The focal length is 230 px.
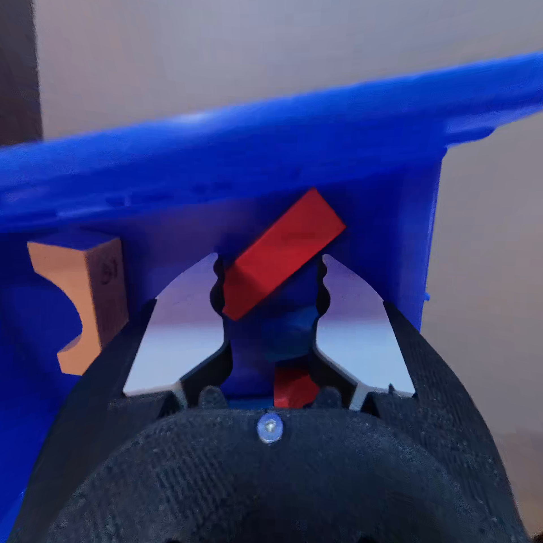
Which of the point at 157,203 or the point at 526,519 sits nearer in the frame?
the point at 157,203

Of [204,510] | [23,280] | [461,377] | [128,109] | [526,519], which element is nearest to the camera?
[204,510]

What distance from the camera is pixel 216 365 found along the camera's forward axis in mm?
71

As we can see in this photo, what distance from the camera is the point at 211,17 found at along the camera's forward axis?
10.4 cm

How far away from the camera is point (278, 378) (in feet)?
0.58

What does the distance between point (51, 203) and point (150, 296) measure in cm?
11.0

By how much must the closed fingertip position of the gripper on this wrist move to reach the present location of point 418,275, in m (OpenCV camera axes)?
(0.063, 0.011, -0.047)

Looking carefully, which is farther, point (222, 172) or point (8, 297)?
point (8, 297)

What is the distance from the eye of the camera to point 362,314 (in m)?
0.09

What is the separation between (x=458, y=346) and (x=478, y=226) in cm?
9.2

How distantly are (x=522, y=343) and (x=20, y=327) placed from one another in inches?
14.89

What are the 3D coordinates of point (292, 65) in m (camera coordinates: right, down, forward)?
(0.010, -0.100, 0.110)

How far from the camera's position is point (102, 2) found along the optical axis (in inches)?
4.07

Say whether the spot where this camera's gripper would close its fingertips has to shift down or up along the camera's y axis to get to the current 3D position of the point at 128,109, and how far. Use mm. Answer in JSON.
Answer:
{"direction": "up", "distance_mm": 76}

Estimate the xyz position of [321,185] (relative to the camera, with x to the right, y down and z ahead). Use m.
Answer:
(0.027, -0.047, 0.125)

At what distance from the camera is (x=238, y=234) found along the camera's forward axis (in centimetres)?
14.2

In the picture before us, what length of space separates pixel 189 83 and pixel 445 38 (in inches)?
4.80

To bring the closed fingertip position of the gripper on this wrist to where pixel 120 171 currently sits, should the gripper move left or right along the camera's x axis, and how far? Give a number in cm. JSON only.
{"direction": "left", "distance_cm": 2.9}

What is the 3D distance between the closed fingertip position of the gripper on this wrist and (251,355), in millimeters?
84

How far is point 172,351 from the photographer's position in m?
0.07

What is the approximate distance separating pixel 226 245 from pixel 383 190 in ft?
0.30

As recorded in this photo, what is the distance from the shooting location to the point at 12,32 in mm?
108

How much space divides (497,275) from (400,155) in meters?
0.14

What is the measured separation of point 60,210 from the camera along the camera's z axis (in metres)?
0.07

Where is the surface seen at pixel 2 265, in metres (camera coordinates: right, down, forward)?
(-0.182, -0.004, 0.154)

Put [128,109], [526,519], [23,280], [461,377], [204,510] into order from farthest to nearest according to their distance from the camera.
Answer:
[526,519]
[461,377]
[23,280]
[128,109]
[204,510]

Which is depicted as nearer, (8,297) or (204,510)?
(204,510)
